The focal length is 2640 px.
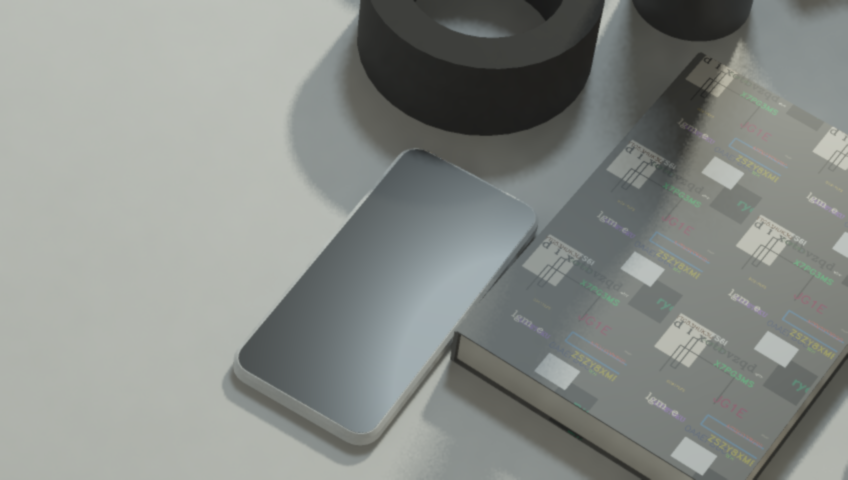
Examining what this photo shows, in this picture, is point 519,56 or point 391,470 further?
point 519,56

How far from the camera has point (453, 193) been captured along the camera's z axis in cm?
118.9

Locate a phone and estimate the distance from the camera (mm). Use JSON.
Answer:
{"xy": [385, 296], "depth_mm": 1151}

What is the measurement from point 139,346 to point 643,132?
0.822ft

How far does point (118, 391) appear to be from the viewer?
3.676ft

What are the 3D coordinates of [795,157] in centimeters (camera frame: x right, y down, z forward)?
(16.9, -3.8, 119.9)

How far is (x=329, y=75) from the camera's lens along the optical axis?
1.235 metres

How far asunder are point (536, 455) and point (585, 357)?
4.7cm

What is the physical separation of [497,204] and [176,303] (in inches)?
5.99

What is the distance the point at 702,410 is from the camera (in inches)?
43.76

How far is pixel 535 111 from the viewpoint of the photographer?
1.217 metres

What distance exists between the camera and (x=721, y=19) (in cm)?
125.7

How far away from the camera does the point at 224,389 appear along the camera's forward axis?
3.693 feet

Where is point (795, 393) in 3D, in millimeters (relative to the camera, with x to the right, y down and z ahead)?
(158, 65, 1121)

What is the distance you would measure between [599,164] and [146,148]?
20.8cm

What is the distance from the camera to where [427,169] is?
119.6 centimetres

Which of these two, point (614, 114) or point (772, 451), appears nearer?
point (772, 451)
